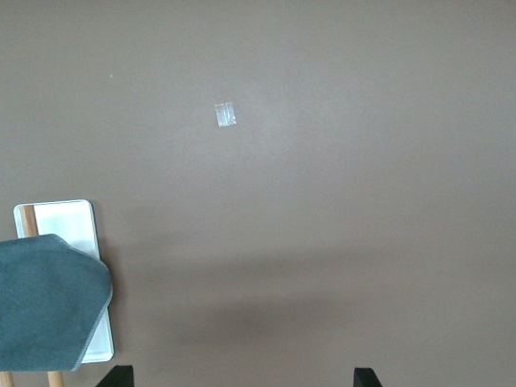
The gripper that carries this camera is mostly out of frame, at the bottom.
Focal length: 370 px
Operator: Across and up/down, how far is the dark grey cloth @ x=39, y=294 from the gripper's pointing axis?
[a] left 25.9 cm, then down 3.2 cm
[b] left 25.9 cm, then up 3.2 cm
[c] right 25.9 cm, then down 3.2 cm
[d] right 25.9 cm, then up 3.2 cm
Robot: [a] left 25.9 cm, then down 3.2 cm
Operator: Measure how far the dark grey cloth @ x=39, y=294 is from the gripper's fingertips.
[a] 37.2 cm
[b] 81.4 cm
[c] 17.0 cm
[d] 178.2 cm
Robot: [a] 37.2 cm
